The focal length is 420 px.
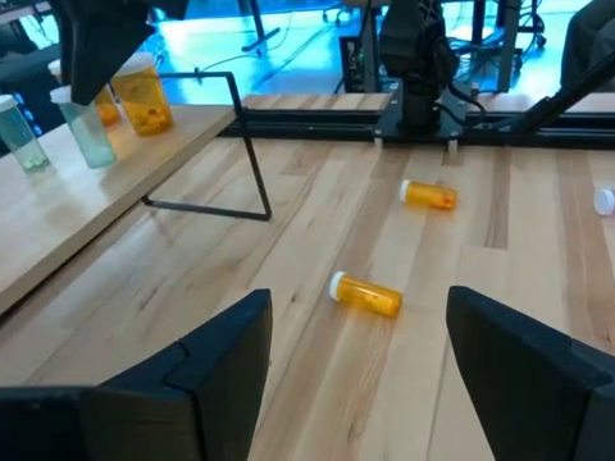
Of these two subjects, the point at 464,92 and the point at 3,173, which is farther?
the point at 464,92

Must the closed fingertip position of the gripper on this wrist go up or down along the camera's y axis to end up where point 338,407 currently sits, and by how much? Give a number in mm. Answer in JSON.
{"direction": "down", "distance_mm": 115}

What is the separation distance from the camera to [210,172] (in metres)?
0.646

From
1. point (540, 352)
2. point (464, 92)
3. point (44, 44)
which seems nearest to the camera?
point (540, 352)

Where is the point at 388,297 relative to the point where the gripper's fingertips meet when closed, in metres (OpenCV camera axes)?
(0.059, 0.040, 0.259)

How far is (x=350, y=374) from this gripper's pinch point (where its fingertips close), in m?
0.245

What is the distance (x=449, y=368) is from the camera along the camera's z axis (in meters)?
0.324

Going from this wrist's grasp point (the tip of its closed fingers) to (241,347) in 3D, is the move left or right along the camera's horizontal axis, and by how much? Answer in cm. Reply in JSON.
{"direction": "left", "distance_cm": 2.6}

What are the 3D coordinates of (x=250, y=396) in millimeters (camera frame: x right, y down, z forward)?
(-12, 34, 85)

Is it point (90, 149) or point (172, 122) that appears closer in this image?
point (90, 149)

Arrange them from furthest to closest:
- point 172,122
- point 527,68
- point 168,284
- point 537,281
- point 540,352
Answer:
point 527,68, point 168,284, point 172,122, point 537,281, point 540,352

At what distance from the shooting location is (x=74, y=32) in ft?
0.948

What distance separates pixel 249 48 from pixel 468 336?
4.178 metres

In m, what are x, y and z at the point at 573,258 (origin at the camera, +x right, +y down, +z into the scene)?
(0.259, 0.027, 0.392)

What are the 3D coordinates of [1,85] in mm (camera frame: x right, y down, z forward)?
(-2054, -978, 2840)

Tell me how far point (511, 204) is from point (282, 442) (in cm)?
35.8

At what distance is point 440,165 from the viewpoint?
1.831 feet

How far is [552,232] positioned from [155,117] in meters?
0.417

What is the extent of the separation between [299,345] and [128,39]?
27.2 centimetres

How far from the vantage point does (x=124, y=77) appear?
369 mm

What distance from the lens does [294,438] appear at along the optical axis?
0.300m

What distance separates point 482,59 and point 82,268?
2.816 metres

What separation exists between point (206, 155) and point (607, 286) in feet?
1.888

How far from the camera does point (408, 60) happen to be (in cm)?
53.3

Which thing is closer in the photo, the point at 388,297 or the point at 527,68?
the point at 388,297

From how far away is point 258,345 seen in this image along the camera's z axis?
0.089 meters

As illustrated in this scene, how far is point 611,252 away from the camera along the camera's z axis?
0.388m
